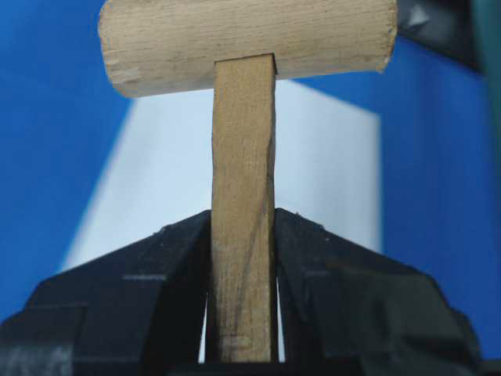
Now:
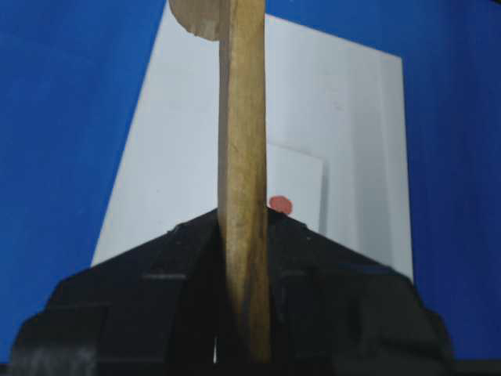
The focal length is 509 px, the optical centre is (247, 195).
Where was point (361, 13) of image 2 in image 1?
[342, 72]
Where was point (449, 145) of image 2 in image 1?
[421, 203]
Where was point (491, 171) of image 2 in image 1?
[460, 231]
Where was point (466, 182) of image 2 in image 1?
[437, 239]
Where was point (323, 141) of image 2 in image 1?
[303, 189]
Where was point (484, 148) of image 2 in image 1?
[453, 208]
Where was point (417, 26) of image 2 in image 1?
[393, 89]
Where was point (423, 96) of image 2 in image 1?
[398, 155]
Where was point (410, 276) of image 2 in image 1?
hidden
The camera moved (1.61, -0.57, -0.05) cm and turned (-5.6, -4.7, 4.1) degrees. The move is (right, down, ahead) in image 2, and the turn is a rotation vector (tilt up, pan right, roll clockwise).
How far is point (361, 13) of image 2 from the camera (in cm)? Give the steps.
Same point in image 1: (342, 72)
Lens distortion: small
With the camera's turn undone = (342, 72) rotated by (5.6, 4.7, -4.1) degrees = (378, 7)
Disparity in x = 378 − 361 = 17 px
Pixels from centre = 378 − 247 = 131 px
Depth = (focal length × move right − pixels from centre × move ahead) / disparity = (509 × 1.61 − 131 × (-0.05)) / 17 = (819.49 − (-6.55)) / 17 = 826.04 / 17 = 48.6 cm
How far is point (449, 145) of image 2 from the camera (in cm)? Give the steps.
Same point in image 1: (421, 203)
Lens distortion: small
With the camera's turn undone = (421, 203) rotated by (5.6, 4.7, -4.1) degrees = (468, 138)
Disparity in x = 468 − 449 = 19 px
Pixels from centre = 468 − 247 = 221 px
Depth = (focal length × move right − pixels from centre × move ahead) / disparity = (509 × 1.61 − 221 × (-0.05)) / 19 = (819.49 − (-11.05)) / 19 = 830.54 / 19 = 43.7 cm
